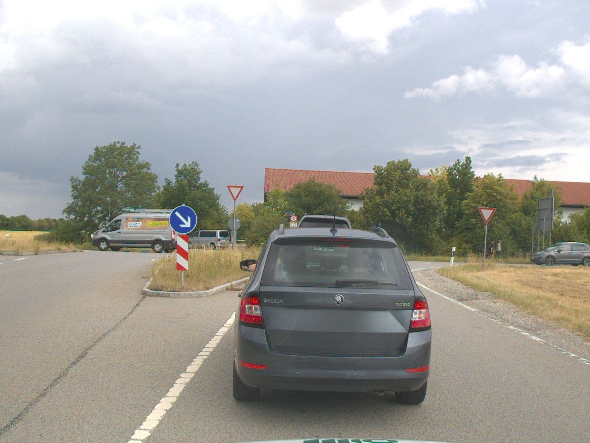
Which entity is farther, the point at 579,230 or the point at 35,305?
the point at 579,230

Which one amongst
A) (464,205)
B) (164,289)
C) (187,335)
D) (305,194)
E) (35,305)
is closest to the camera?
(187,335)

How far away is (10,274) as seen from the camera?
16.9 meters

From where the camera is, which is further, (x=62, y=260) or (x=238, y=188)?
(x=238, y=188)

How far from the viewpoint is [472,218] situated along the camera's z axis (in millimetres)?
51694

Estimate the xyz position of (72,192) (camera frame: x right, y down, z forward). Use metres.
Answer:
(-18.66, -2.33, 50.83)

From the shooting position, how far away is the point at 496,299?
14200 millimetres

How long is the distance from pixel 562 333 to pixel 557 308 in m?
4.19

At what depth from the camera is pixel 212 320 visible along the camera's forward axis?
9.37 meters

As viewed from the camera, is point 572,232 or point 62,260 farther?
point 572,232

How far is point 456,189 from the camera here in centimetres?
5959

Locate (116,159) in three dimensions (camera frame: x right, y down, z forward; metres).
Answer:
(-15.34, -5.11, 51.88)

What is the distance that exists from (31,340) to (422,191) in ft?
150

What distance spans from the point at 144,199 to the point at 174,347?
44341 mm

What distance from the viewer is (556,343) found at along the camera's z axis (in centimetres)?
831

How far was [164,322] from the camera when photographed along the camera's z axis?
9.15 m

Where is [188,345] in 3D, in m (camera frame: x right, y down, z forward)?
(-1.31, 1.45, 7.42)

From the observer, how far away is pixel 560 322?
10.4m

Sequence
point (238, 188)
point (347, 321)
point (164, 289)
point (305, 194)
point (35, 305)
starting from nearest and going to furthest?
point (347, 321)
point (35, 305)
point (164, 289)
point (238, 188)
point (305, 194)

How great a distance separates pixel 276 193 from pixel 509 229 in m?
23.9

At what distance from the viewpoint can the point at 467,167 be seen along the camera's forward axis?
60020 mm

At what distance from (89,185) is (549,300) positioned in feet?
139

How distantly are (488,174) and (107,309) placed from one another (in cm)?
4915
